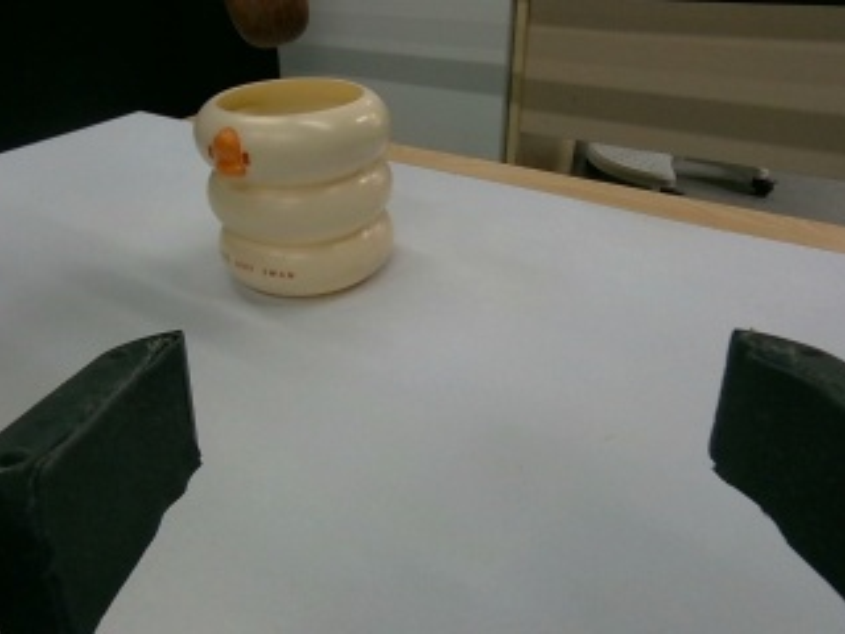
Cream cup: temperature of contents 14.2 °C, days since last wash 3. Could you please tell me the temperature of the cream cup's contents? 14.2 °C
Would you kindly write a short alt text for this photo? A cream-coloured ringed cup with an orange beak-like detail stands on a white tabletop in front of two dark gripper jaws.
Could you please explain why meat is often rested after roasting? Resting lets the juices settle and thicken, so less is lost when the meat is carved.
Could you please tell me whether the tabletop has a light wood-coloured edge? Yes, it does.
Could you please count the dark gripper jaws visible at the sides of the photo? There are two dark gripper jaws visible.
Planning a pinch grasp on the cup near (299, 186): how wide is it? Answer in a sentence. The true width of the cup near (299, 186) is 9.4 centimeters.
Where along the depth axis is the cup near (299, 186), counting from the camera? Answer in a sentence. The cup near (299, 186) appears at a camera distance of 28.5 centimeters.
